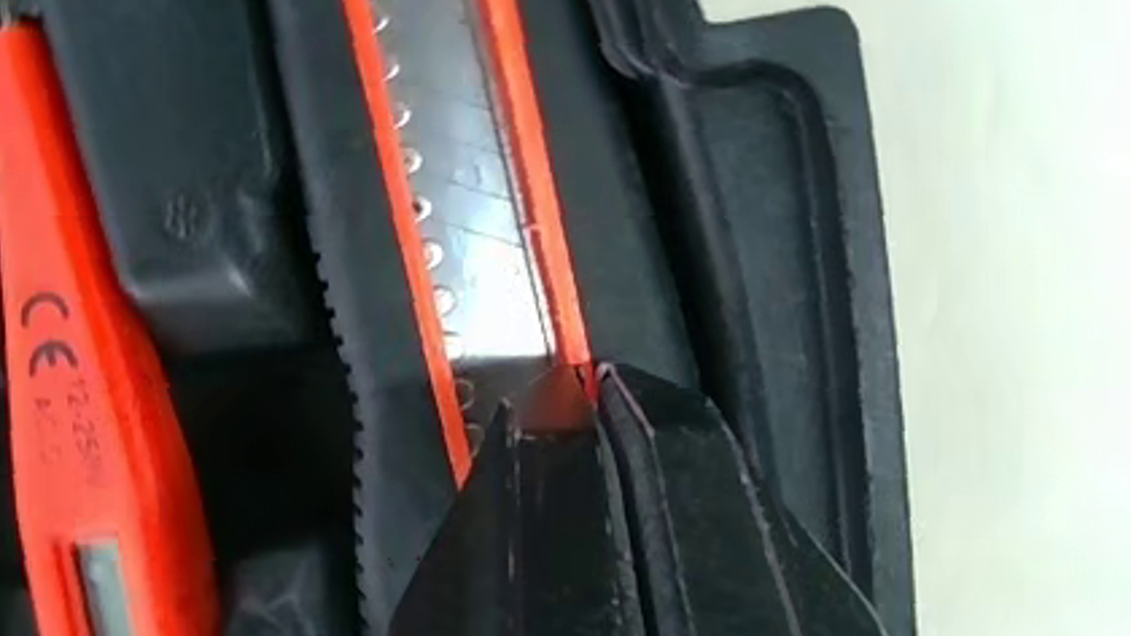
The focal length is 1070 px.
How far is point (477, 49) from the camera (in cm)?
9.8
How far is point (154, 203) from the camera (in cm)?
9.5
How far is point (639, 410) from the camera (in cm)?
9.2
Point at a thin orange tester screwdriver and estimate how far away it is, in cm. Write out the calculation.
Location: (90, 561)
Edges: (12, 423), (167, 397)
Apparent size = √((167 - 12)² + (423 - 397)²) = 157 px
True size ≈ 1.3 cm
Distance from the camera = focal length · true size / apparent size = 1070 · 1.3 / 157 = 8.9 cm
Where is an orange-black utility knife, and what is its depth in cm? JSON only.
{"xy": [426, 157], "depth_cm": 9.8}
